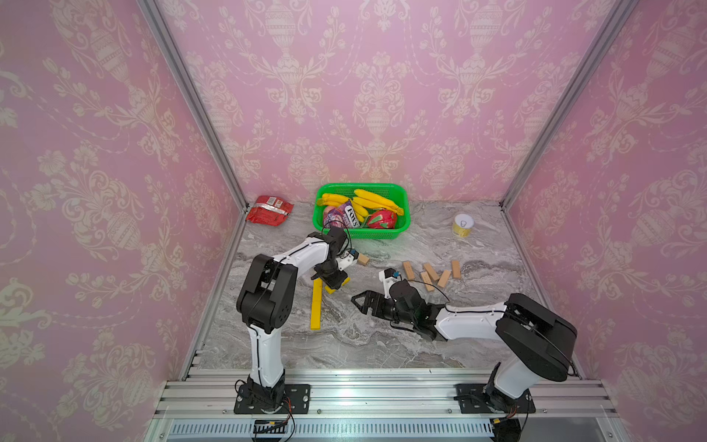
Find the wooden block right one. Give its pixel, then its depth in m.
(409, 270), 1.001 m
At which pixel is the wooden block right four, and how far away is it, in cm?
(456, 264), 103.1 cm
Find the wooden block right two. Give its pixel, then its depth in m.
(433, 275), 0.991 m
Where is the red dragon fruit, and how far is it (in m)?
(384, 218), 1.058 m
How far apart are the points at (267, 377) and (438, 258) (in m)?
0.705
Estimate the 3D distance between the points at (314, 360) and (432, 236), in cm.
63.8
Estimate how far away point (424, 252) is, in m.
1.070
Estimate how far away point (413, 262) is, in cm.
103.8
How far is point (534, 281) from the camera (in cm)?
102.4
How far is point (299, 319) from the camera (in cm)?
90.1
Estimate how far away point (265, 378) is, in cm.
62.6
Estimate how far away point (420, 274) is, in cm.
99.7
